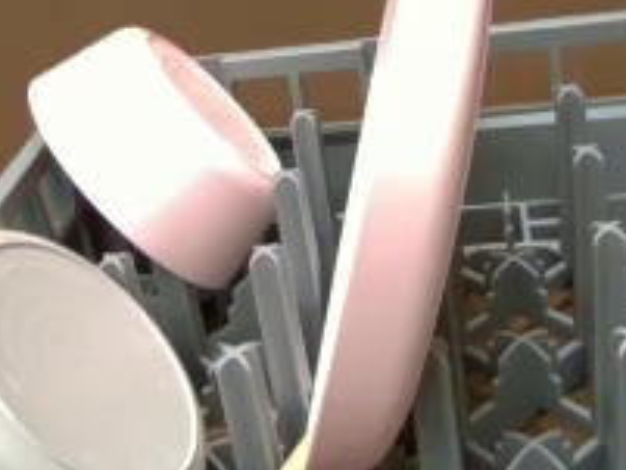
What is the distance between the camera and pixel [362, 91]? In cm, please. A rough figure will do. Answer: Roughly 46 cm.
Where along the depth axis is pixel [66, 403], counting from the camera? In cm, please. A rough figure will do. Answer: 26 cm from the camera.
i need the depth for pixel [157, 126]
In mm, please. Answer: Roughly 374 mm from the viewpoint.
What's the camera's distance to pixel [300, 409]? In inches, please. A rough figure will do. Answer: 14 in or so.
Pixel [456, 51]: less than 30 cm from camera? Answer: Yes
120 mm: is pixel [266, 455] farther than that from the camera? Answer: Yes
